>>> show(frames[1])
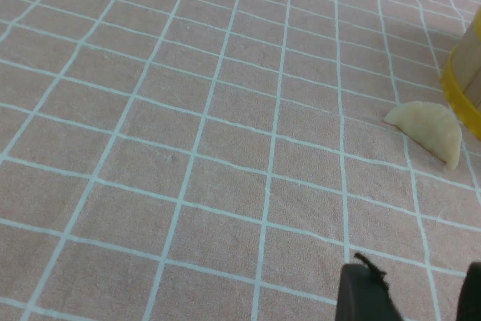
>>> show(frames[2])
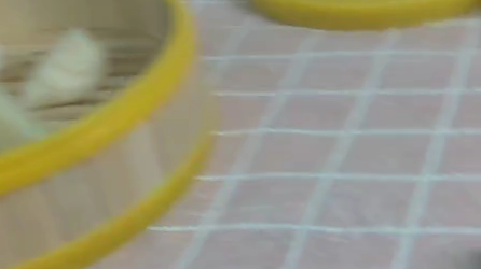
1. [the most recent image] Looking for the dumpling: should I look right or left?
left
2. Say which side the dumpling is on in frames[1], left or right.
right
